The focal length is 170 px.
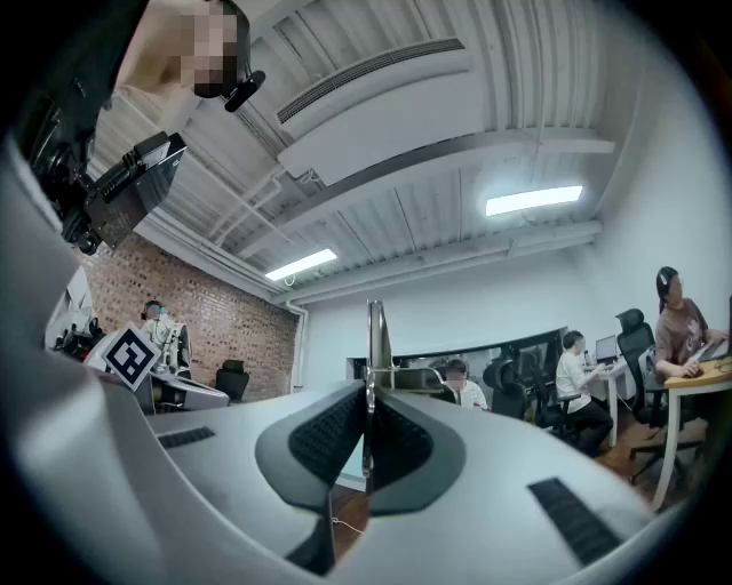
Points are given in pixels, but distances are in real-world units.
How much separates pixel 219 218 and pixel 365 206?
5.919 ft

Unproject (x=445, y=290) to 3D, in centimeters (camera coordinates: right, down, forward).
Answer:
(118.5, -0.6, 249.6)

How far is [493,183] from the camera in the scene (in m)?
1.474

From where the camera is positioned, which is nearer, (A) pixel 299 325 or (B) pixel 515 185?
(B) pixel 515 185

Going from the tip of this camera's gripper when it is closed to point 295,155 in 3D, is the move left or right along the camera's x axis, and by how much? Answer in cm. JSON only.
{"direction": "left", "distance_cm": 53.0}

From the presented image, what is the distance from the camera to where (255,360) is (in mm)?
2394

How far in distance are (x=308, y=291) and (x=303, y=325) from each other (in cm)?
74.7

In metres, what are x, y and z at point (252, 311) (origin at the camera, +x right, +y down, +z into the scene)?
(-1.894, 0.333, 2.542)

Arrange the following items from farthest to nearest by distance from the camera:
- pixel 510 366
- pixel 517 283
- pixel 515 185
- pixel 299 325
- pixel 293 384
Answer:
1. pixel 299 325
2. pixel 293 384
3. pixel 517 283
4. pixel 515 185
5. pixel 510 366

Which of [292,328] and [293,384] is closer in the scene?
[293,384]

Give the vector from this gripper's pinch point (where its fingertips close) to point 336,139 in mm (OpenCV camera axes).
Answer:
(-207, -1119, 876)

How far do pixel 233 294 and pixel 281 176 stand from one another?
190.6 cm

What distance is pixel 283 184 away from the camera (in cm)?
151.2

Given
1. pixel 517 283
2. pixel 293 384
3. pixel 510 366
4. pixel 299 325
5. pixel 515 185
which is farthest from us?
pixel 299 325

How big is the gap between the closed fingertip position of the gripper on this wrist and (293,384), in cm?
317.2

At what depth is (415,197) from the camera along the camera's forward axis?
1.745m

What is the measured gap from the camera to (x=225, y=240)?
2105 mm

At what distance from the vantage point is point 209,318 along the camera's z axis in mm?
1887

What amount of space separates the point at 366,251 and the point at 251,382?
2.715 meters

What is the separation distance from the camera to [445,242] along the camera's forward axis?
240.7 cm

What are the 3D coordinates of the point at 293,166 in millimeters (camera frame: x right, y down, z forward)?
(-578, -980, 1124)

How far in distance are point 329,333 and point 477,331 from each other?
92.42 inches

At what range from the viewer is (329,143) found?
100.2 centimetres

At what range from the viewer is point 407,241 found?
2405 millimetres

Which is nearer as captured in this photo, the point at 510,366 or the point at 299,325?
the point at 510,366

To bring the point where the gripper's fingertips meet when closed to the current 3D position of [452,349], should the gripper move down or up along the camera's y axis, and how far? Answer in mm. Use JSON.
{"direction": "down", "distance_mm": 729}

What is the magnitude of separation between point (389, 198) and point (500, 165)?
4.084ft
